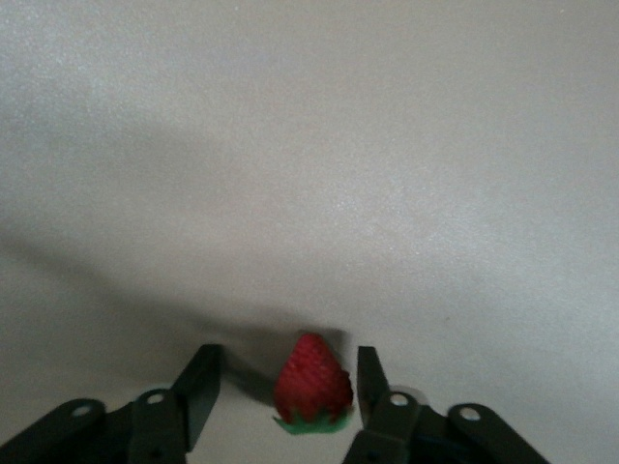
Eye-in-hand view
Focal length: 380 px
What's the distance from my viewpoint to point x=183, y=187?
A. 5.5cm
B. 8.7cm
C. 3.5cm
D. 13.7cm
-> D
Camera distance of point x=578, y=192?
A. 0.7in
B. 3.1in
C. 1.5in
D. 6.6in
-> D
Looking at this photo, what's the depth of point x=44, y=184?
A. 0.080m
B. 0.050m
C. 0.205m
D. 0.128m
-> D
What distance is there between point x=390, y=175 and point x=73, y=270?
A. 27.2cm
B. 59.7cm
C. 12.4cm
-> C
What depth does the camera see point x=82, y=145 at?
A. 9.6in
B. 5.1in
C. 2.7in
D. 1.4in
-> B
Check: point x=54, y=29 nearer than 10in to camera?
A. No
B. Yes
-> B
